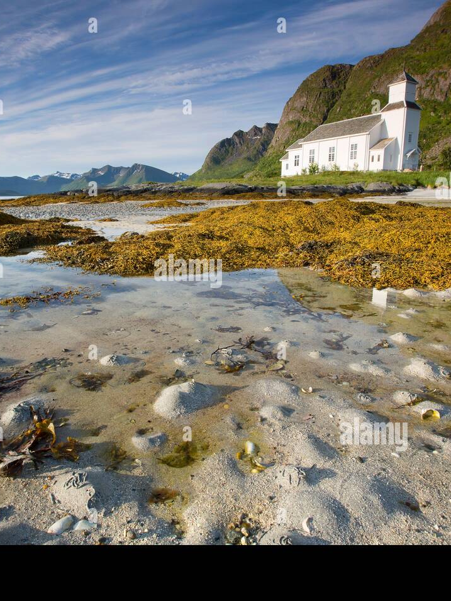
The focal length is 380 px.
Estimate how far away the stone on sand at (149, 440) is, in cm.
274.6
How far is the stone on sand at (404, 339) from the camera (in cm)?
435.9
